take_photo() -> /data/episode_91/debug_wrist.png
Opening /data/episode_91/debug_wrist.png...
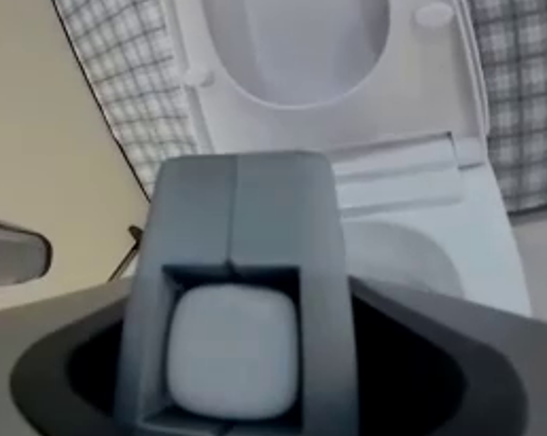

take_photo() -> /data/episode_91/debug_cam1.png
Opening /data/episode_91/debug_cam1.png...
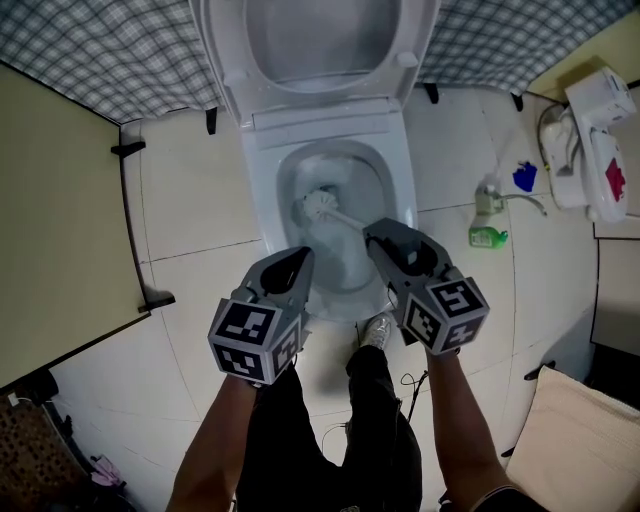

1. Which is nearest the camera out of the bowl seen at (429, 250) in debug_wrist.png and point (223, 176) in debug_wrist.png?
Point (223, 176) in debug_wrist.png.
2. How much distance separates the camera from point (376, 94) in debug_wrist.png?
Around 33.8 cm.
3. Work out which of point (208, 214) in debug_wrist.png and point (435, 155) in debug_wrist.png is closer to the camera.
Point (208, 214) in debug_wrist.png.
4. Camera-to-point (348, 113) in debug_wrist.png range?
Around 36.2 cm.
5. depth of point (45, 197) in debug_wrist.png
Around 88.2 cm.
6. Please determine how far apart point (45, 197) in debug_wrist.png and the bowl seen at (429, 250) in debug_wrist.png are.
Around 103.0 cm.
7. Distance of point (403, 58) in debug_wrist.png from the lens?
Around 30.4 cm.
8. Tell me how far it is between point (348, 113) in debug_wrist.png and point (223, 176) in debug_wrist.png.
Around 31.7 cm.
